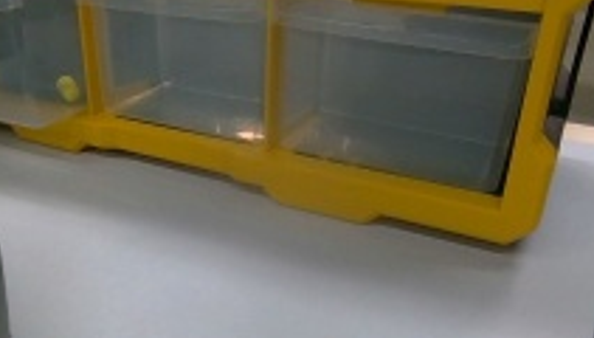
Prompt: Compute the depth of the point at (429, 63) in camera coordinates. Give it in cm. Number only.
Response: 28.3

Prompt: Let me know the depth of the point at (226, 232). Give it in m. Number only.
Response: 0.294

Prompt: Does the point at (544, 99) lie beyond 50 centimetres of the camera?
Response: no

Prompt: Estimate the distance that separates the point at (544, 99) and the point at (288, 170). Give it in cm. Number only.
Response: 12.1

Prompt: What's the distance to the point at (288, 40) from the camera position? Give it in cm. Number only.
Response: 30.4

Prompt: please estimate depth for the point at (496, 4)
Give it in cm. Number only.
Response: 24.9

